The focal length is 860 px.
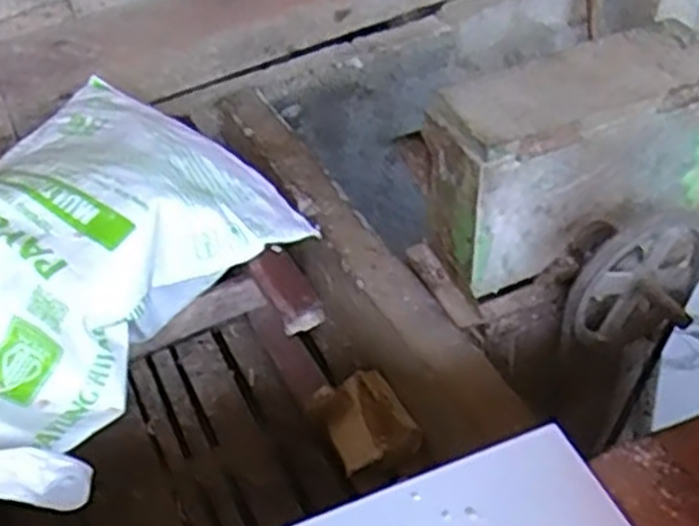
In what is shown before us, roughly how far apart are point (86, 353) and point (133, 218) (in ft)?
0.570

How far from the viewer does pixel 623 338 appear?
116.2cm

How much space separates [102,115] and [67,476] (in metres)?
0.594

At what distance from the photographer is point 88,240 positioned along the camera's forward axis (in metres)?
1.047

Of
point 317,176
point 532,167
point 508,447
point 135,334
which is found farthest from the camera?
point 317,176

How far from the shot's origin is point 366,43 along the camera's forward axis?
1824mm

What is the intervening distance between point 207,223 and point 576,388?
0.554 m

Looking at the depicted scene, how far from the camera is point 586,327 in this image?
107.9cm

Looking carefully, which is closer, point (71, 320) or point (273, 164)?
point (71, 320)

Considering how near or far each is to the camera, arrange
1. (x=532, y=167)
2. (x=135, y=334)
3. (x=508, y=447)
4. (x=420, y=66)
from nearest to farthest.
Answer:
1. (x=508, y=447)
2. (x=532, y=167)
3. (x=135, y=334)
4. (x=420, y=66)

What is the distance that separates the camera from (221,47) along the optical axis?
1672 millimetres

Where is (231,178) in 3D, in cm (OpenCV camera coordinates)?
(-16.8, -12.1, 122.6)

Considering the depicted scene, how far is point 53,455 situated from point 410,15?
131.6 centimetres

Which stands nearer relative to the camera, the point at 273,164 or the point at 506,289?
the point at 506,289

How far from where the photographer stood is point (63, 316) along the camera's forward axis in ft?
3.295

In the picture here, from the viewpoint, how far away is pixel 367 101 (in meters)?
1.833

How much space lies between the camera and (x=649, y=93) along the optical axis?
1002 mm

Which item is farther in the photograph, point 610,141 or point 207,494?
point 207,494

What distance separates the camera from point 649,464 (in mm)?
727

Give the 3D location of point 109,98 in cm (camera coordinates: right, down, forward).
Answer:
(-38.3, -26.2, 135.8)

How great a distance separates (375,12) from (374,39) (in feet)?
0.191

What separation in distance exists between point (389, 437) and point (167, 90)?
32.33 inches

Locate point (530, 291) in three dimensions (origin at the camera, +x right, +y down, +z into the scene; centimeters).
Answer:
(23.1, 3.6, 111.7)
